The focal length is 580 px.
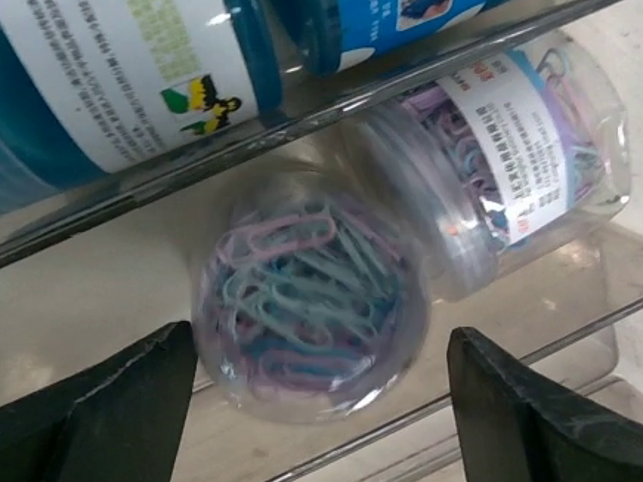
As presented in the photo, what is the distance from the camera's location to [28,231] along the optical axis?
0.118 metres

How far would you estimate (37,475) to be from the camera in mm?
73

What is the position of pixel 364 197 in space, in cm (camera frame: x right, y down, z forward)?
(1.1, -1.1, 14.3)

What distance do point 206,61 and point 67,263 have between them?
9.7 centimetres

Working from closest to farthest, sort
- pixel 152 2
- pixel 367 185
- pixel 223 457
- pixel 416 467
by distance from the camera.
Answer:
pixel 152 2 → pixel 367 185 → pixel 223 457 → pixel 416 467

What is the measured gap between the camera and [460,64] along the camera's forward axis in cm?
12.8

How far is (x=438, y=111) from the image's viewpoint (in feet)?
0.444

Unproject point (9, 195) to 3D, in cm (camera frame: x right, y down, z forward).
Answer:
(-6.2, -0.9, 11.7)

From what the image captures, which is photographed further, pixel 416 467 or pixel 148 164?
pixel 416 467

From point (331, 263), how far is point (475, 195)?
1.43 inches

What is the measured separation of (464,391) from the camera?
0.123 meters

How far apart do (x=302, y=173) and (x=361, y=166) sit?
1.46 inches

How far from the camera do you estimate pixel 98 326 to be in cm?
18.5

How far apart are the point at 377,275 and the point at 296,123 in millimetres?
40

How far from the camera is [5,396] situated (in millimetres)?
186

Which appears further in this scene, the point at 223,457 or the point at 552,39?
the point at 223,457

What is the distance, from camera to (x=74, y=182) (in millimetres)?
120

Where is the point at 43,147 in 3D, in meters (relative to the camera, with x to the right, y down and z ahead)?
(-0.052, -0.017, 0.110)

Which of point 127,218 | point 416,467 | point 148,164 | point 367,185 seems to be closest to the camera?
point 148,164

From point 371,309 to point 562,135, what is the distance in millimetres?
60

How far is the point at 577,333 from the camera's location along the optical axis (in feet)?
0.495

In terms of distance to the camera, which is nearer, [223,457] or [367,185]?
[367,185]

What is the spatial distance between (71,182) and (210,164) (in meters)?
0.028
